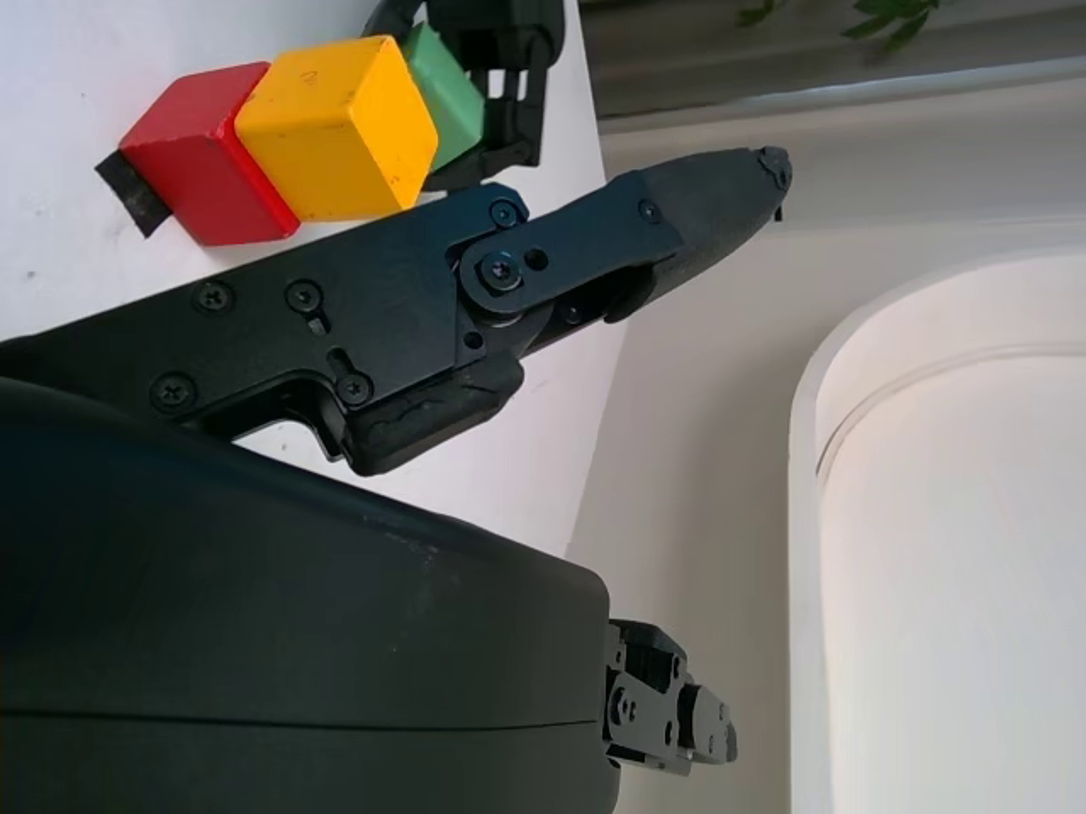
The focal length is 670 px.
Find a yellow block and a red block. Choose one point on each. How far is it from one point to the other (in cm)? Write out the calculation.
Yellow block: at (336, 126), depth ≈ 22.5 cm
Red block: at (182, 144), depth ≈ 23.7 cm
Difference across the image ≈ 5.9 cm
Depth difference = 23.7 − 22.5 = 1.2 cm
Distance = √(difference across the image² + depth difference²) = √(5.9² + 1.2²) = 6.0 cm
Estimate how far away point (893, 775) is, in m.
0.552
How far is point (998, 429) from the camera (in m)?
0.746
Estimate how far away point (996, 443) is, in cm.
73.4
